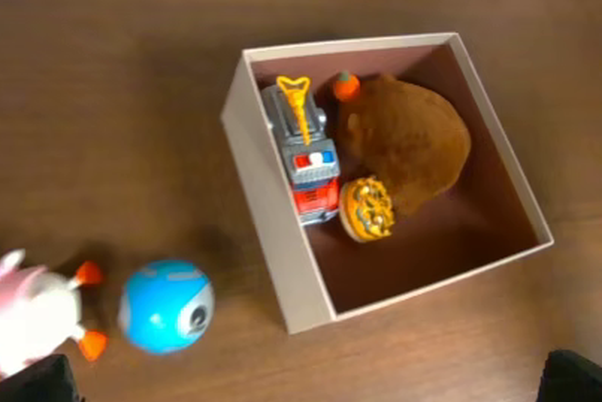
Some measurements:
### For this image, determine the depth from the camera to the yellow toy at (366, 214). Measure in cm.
38.0 cm

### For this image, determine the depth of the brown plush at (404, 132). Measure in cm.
37.8 cm

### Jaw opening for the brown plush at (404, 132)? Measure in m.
0.111 m

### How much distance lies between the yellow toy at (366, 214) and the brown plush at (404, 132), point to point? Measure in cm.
7.0 cm

